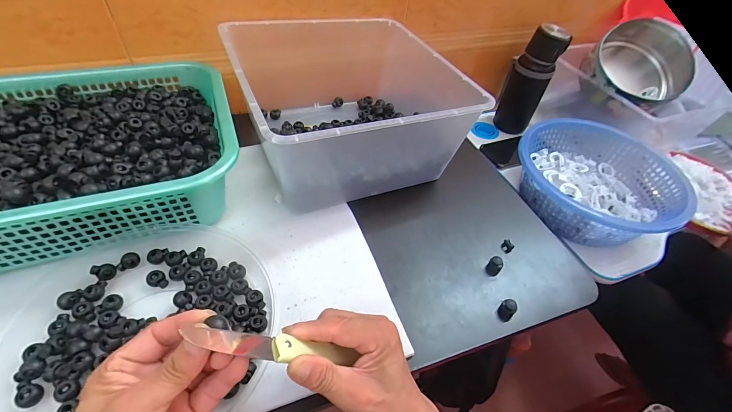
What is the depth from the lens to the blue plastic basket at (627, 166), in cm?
61.7
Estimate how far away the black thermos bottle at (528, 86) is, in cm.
73.1
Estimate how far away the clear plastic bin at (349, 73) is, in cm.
51.9
